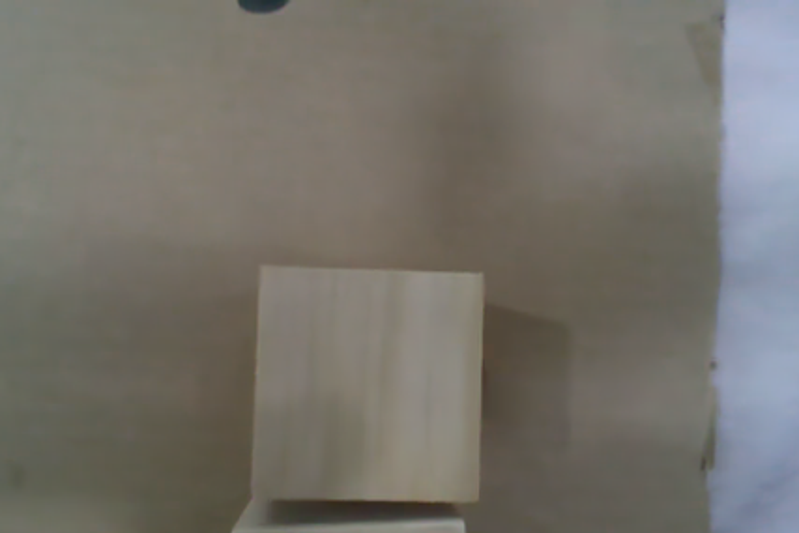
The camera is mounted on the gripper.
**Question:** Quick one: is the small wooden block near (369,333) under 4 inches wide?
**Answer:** Yes.

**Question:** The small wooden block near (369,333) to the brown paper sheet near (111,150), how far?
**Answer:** 4.7 inches.

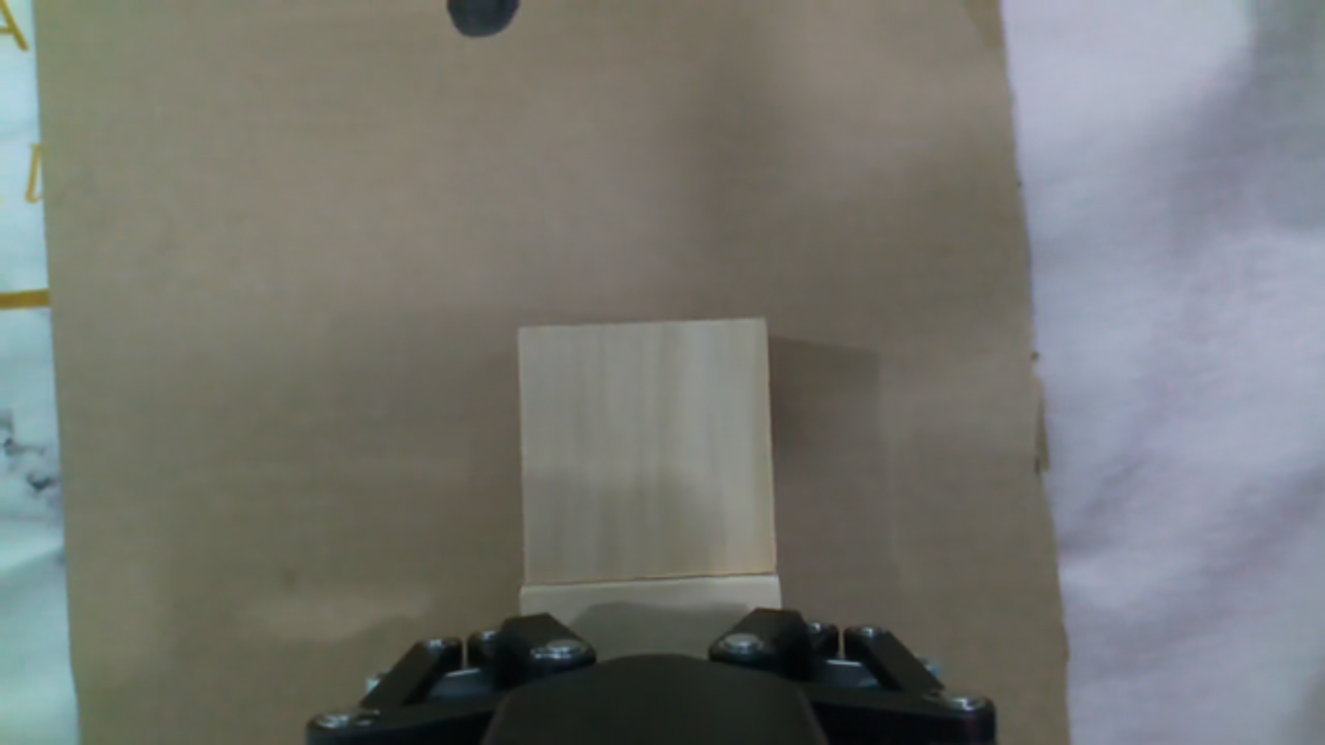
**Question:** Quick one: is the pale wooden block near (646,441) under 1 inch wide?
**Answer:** No.

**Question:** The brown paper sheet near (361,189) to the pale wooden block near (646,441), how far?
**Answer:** 4.9 inches.

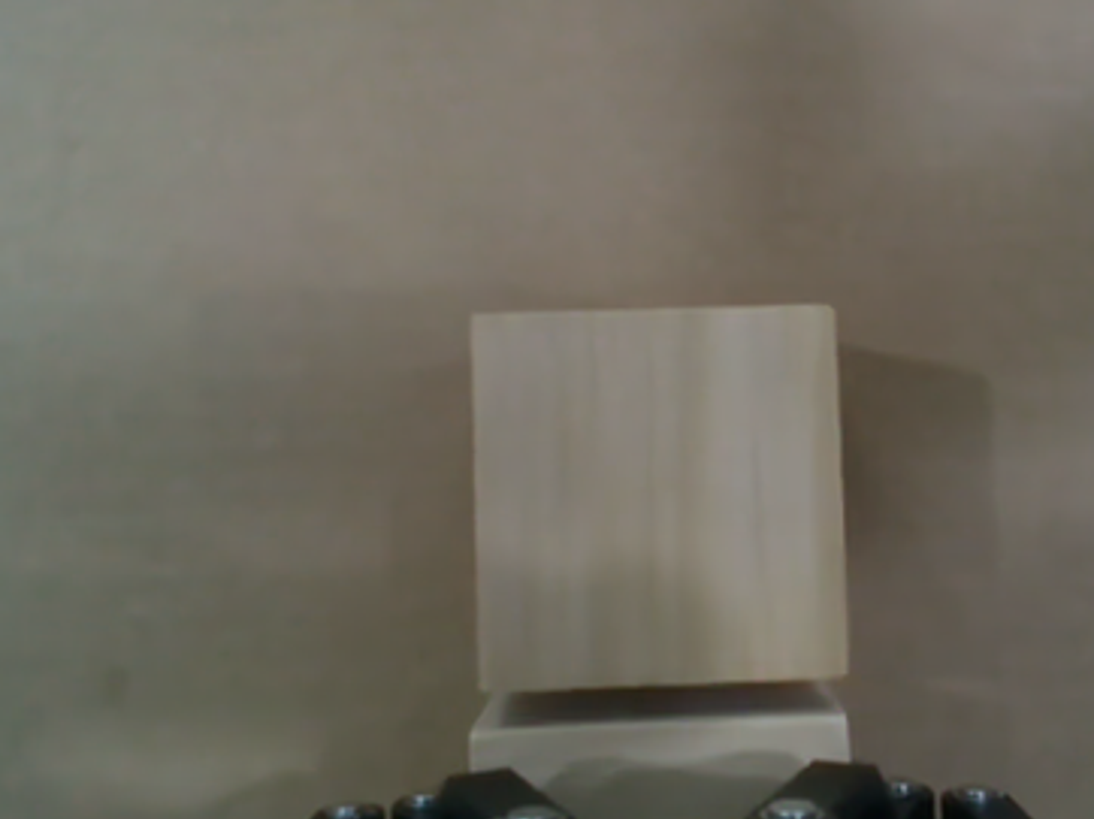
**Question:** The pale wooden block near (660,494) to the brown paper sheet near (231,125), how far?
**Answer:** 5.0 inches.

